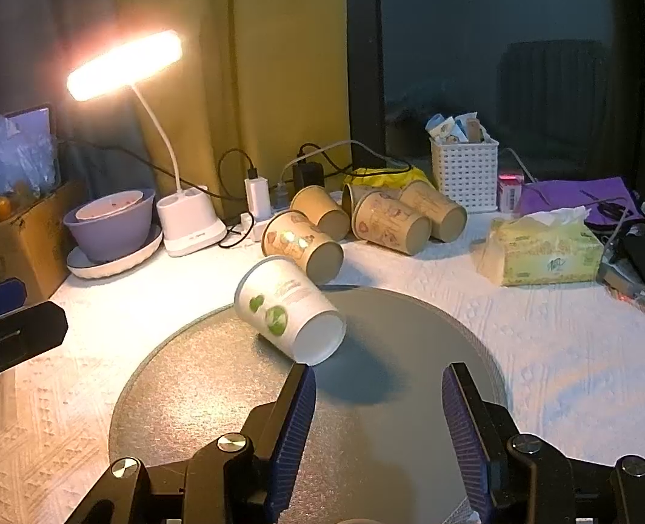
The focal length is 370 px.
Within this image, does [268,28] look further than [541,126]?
No

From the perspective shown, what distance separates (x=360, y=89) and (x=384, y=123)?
0.266ft

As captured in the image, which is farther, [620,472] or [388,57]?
[388,57]

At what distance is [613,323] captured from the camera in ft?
0.904

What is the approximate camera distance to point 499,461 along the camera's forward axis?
0.065 meters

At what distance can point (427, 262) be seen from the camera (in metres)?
0.439

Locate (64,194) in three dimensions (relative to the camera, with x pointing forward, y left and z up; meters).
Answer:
(0.522, 0.447, 0.116)

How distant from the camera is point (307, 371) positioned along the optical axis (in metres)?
0.116

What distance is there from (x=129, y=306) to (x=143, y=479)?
40.9cm

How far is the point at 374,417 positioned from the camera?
0.789 ft

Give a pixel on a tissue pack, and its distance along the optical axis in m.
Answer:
(550, 251), 0.336 m

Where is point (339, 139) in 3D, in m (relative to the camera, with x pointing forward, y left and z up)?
(0.602, -0.024, 0.205)

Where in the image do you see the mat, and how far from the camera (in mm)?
[384, 424], 234 mm

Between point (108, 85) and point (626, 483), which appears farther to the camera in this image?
point (108, 85)

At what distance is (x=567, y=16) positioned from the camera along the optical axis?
632mm

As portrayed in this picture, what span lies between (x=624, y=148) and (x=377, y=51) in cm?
82.8

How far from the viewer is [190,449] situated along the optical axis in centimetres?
23.1

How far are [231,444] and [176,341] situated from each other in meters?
0.304

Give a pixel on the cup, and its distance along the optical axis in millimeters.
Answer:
(291,307), 278 millimeters

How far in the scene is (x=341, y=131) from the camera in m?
0.595
